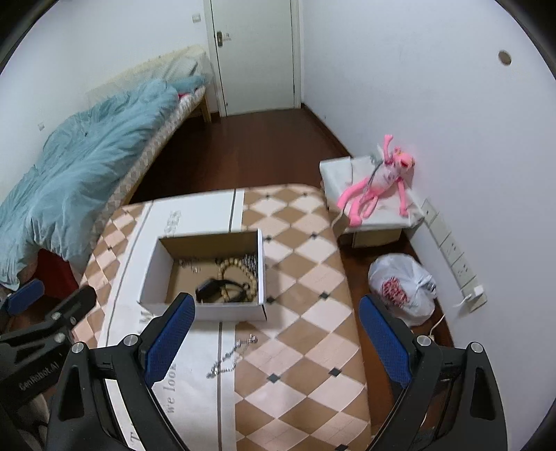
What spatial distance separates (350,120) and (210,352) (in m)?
1.363

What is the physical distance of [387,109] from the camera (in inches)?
29.14

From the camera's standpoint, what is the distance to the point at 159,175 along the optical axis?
139.2 cm

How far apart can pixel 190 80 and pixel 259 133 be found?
83.2 centimetres

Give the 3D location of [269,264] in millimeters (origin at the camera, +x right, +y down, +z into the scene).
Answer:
(-13, 48, 359)

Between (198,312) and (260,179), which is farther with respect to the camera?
(260,179)

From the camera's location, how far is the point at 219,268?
0.347m

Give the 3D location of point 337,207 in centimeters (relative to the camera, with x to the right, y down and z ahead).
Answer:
(15.3, -7.1, 52.5)

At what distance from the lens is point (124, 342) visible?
6.1 cm

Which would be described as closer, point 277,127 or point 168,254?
point 168,254

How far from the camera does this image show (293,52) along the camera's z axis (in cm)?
160.7

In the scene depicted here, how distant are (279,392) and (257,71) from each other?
8.110 ft

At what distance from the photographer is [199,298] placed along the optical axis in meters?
0.299

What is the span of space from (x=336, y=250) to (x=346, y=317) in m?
0.125

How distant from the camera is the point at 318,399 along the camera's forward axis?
0.216 metres

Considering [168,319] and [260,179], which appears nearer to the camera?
[168,319]

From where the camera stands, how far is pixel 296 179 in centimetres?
125.4

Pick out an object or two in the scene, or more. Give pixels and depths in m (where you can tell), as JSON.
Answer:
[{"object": "table", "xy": [312, 312], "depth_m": 0.301}, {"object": "white plastic bag", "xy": [402, 287], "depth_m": 0.571}, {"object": "black band", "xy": [208, 287]}, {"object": "wooden bead bracelet", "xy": [239, 264]}, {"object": "open white cardboard box", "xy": [153, 271], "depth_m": 0.292}, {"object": "loose silver chain", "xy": [231, 355]}]
